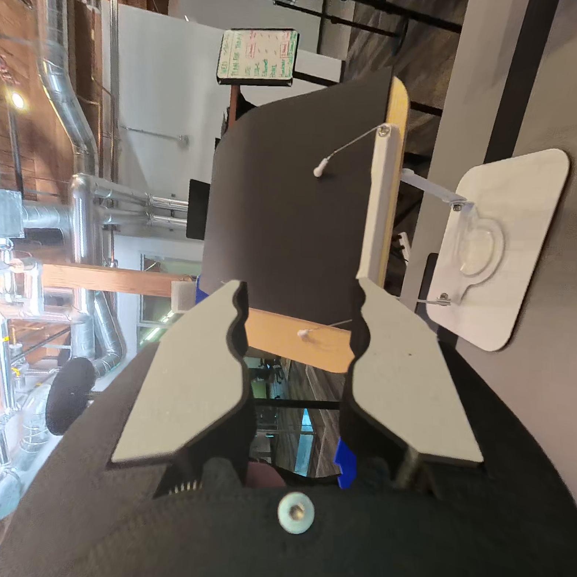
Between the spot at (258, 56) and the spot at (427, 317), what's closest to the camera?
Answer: The spot at (427, 317)
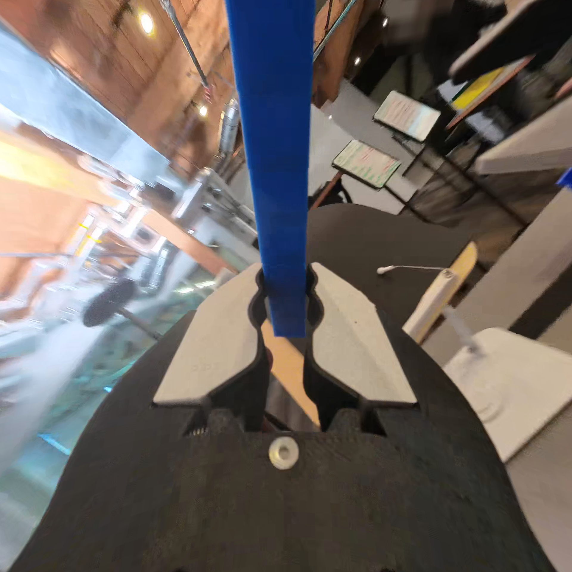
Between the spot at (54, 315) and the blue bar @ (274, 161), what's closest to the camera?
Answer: The blue bar @ (274, 161)
